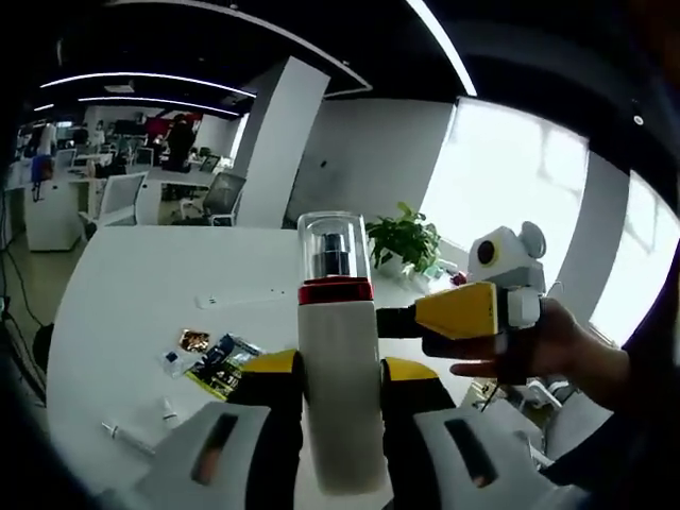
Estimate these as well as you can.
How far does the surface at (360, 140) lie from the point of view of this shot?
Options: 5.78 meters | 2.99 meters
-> 2.99 meters
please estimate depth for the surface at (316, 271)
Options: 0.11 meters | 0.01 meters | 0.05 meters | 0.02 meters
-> 0.11 meters
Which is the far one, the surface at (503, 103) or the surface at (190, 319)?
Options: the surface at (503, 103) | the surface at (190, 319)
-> the surface at (503, 103)
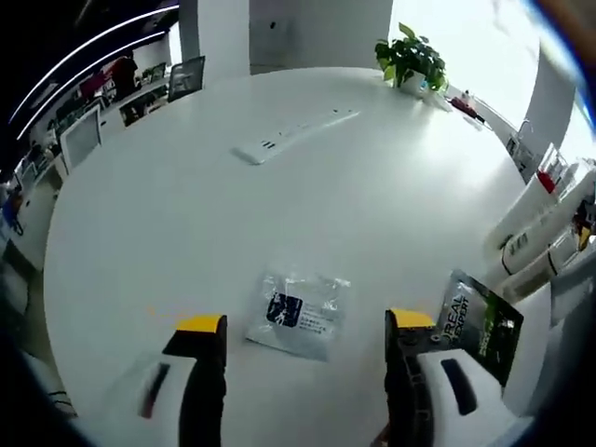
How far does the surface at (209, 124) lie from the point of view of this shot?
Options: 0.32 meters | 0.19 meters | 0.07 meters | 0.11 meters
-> 0.32 meters
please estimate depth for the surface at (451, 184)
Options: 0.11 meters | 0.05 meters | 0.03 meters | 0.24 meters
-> 0.24 meters
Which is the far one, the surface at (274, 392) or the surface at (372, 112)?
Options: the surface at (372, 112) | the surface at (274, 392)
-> the surface at (372, 112)
